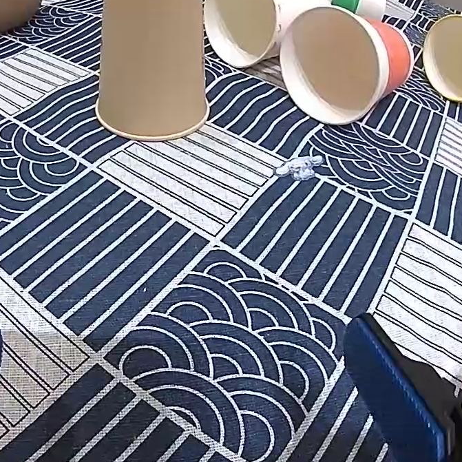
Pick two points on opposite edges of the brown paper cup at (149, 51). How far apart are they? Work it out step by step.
True span ~ 5.4 cm
Endpoints: (101, 51), (202, 51)
Apparent span = 202 - 101 = 101 px
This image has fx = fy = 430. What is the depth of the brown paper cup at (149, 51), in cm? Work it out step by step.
Depth = focal length * true span / apparent span = 430 * 5.4 / 101 = 23.0 cm
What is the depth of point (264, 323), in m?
0.161
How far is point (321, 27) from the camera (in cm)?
23.7
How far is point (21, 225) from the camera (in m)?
0.190
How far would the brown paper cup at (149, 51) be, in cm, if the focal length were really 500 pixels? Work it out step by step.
Depth = focal length * true span / apparent span = 500 * 5.4 / 101 = 26.7 cm
